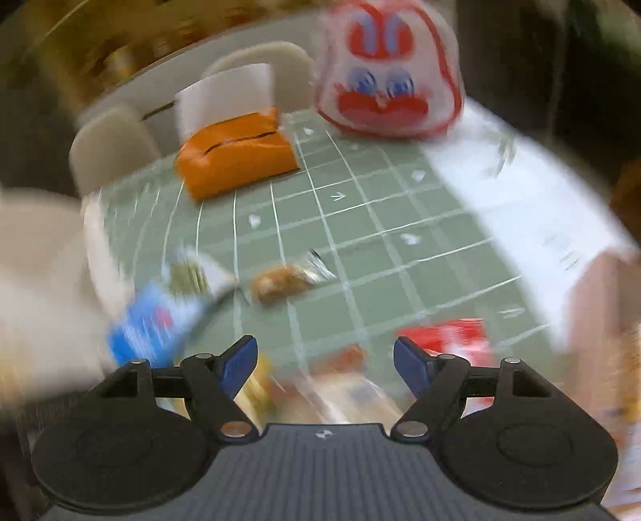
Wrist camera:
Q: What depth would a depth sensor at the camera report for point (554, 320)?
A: Point (554, 320) sits about 19.6 cm away.
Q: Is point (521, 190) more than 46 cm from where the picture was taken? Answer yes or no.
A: No.
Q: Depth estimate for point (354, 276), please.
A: Approximately 26.6 cm.
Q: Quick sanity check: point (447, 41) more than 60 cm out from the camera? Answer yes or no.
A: No.
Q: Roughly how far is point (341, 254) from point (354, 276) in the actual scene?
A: 2.9 cm or so.
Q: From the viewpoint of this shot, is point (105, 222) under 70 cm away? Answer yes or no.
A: Yes.
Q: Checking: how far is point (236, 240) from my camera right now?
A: That's 32.7 cm.
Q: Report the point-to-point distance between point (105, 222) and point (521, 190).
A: Looks like 66.0 cm.
